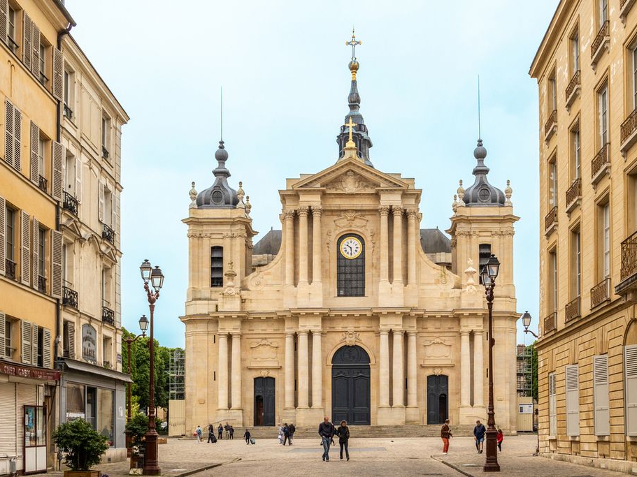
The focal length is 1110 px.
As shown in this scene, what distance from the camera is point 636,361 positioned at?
21.8 metres

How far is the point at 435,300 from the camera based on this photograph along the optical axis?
70.2m

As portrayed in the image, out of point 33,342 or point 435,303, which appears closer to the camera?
point 33,342

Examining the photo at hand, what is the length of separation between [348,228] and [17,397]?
151 ft

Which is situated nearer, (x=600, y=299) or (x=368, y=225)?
(x=600, y=299)

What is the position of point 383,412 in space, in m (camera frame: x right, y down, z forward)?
(3.99, 10.67, 67.97)

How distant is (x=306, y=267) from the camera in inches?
2744

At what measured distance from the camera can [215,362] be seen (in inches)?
2795

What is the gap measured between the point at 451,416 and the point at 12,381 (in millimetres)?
47180

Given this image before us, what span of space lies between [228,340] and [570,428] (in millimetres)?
43954

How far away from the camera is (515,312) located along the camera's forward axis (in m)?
71.0

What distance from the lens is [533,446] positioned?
157 ft

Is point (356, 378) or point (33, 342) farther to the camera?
point (356, 378)

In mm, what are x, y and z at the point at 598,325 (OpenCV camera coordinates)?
(6412, 2004, 25388)

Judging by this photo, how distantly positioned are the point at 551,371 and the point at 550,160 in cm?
619

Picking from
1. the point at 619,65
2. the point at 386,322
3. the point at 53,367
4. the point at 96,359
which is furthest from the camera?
the point at 386,322

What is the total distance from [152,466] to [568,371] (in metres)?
10.9

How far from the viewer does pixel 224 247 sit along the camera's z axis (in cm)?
7430

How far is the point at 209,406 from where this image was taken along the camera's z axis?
70.6 meters

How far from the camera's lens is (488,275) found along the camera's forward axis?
96.3ft

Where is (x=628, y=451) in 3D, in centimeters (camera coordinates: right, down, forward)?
(636, 438, 2275)

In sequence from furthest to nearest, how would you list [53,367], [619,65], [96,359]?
1. [96,359]
2. [53,367]
3. [619,65]

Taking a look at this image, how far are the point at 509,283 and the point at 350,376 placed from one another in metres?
12.1
